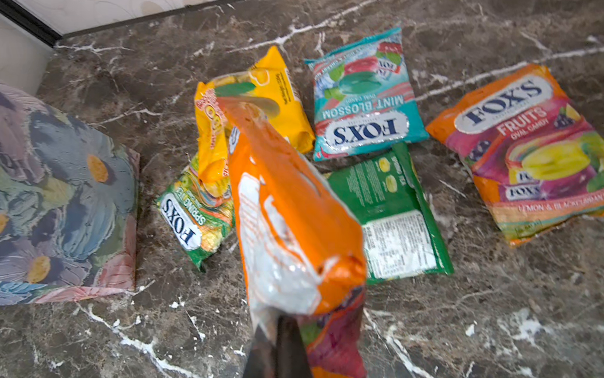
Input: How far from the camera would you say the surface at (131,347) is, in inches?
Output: 16.2 inches
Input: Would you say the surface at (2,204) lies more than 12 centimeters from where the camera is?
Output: yes
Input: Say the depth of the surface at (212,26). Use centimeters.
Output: 51.8 centimeters
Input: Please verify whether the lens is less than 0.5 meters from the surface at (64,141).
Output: yes
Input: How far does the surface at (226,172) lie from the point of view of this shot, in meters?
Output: 0.392 meters
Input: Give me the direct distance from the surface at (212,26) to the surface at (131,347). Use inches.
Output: 19.8 inches
